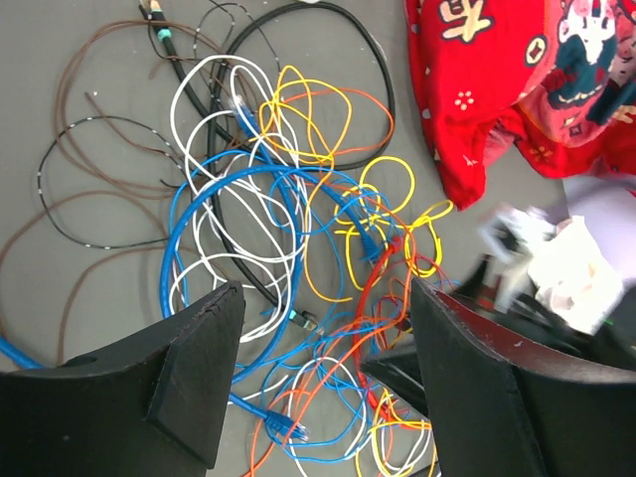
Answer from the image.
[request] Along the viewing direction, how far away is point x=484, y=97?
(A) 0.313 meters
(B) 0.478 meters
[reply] B
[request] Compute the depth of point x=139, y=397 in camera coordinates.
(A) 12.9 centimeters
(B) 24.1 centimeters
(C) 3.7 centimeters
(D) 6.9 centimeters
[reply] D
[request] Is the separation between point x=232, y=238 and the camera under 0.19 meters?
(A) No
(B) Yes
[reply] A
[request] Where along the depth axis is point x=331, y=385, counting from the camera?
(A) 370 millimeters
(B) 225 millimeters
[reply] A
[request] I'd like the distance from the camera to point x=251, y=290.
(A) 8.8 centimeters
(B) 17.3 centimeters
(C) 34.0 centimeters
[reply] C
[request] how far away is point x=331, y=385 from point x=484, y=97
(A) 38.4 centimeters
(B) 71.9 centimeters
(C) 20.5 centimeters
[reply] A
